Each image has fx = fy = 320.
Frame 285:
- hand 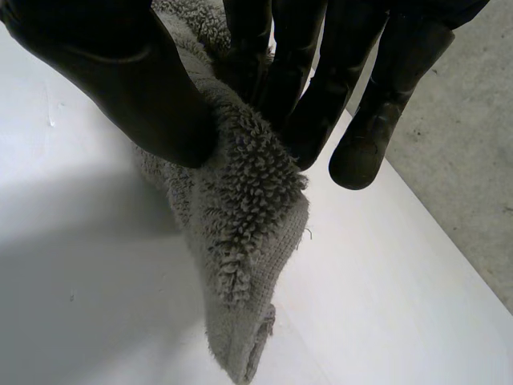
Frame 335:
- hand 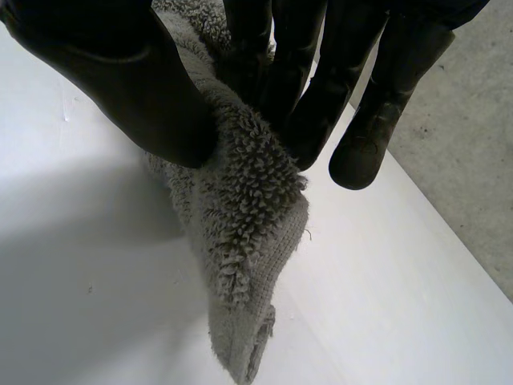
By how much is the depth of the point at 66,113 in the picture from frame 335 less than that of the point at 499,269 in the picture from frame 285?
40.8 centimeters
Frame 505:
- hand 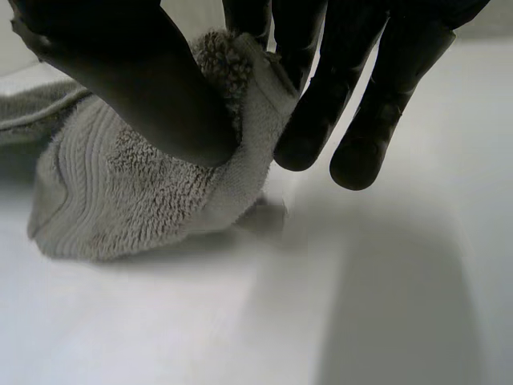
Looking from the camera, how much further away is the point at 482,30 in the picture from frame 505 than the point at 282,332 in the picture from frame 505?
33.8 centimeters
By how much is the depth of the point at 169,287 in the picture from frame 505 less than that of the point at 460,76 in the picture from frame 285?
38.1 centimeters
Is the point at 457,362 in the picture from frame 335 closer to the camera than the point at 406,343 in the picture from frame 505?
no
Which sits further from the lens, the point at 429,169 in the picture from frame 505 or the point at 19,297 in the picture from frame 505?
the point at 429,169 in the picture from frame 505
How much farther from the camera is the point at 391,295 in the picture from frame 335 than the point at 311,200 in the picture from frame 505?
4.3 centimeters
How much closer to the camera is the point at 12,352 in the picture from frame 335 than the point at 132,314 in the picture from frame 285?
3.2 centimeters
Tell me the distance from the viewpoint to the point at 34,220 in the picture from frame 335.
12.1 centimeters
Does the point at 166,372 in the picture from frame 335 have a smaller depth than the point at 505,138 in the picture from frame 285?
yes
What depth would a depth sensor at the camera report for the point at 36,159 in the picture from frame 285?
14.2 centimeters
